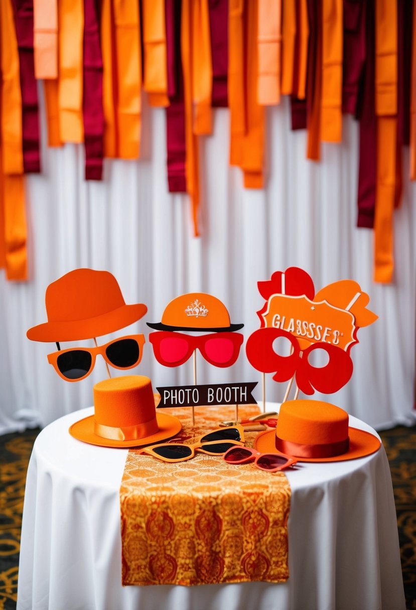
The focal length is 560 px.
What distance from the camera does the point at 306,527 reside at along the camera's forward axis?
1248 millimetres

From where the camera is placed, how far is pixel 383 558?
4.75 ft

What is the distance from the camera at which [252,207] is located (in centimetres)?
324

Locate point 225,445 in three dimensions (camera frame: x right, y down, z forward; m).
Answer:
(0.05, 0.37, 1.46)

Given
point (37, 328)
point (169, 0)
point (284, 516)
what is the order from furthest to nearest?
point (169, 0)
point (37, 328)
point (284, 516)

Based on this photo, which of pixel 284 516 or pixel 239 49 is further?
pixel 239 49

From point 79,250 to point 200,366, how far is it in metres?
0.99

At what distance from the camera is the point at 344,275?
11.2ft

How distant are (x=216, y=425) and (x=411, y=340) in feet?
7.50

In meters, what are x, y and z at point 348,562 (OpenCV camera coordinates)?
(0.33, 0.61, 1.32)

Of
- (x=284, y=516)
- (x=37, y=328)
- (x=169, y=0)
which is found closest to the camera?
(x=284, y=516)

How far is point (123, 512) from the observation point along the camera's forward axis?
1.20 meters

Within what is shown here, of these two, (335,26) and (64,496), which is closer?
(64,496)

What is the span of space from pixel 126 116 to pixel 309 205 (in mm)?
1156

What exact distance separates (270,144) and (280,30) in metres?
0.60

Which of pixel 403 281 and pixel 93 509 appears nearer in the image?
pixel 93 509

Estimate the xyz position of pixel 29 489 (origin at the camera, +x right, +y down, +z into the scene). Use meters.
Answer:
(-0.48, 0.50, 1.52)

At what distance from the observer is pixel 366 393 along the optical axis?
3.43 metres

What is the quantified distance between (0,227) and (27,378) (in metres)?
0.91

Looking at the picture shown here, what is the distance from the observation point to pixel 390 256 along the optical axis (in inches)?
133

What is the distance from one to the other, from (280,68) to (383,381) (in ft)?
6.44

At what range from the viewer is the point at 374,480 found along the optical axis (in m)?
1.35

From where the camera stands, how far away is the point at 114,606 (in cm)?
123
